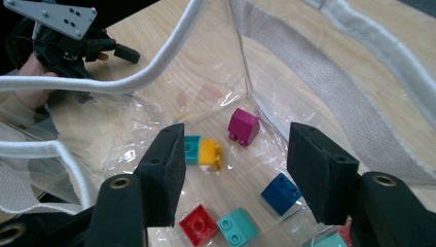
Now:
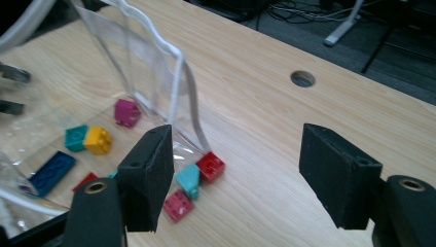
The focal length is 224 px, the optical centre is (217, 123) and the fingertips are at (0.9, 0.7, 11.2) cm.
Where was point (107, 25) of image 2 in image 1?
[266, 24]
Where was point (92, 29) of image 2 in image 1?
[241, 30]
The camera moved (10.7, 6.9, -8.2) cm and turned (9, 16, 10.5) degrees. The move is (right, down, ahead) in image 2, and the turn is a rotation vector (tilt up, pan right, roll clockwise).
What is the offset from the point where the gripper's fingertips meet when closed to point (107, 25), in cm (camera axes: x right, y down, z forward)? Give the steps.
Same point in image 1: (266, 24)
Lens distortion: small
Without the rotation = (266, 24) rotated by (-9, -16, -10.5) degrees = (187, 63)
Disparity in x = 187 - 107 = 80 px
Pixels from centre = 187 - 217 = -30 px
Depth = (focal length * move right - pixels from centre * move ahead) / disparity = (224 * 10.7 - (-30) * (-8.2)) / 80 = (2396.8 - 246) / 80 = 2150.8 / 80 = 26.9 cm
Right of the camera ~ -13.3 cm
Down from the camera ~ -11.9 cm
From the fingertips = (right, down, depth) - fingertips = (-13.3, -11.9, 26.9) - (0.9, 0.7, 11.2) = (-14.2, -12.6, 15.7) cm
Would the fingertips close on that exact spot? no
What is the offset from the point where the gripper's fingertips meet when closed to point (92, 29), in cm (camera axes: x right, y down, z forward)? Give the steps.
Same point in image 1: (241, 30)
Lens distortion: small
Without the rotation = (241, 30) rotated by (-9, -16, -10.5) degrees = (165, 71)
Disparity in x = 165 - 92 = 73 px
Pixels from centre = 165 - 217 = -52 px
Depth = (focal length * move right - pixels from centre * move ahead) / disparity = (224 * 10.7 - (-52) * (-8.2)) / 73 = (2396.8 - 426.4) / 73 = 1970.4 / 73 = 27.0 cm
Right of the camera ~ -15.3 cm
Down from the camera ~ -11.5 cm
From the fingertips = (right, down, depth) - fingertips = (-15.3, -11.5, 27.0) - (0.9, 0.7, 11.2) = (-16.2, -12.2, 15.8) cm
Would the fingertips close on that exact spot? no
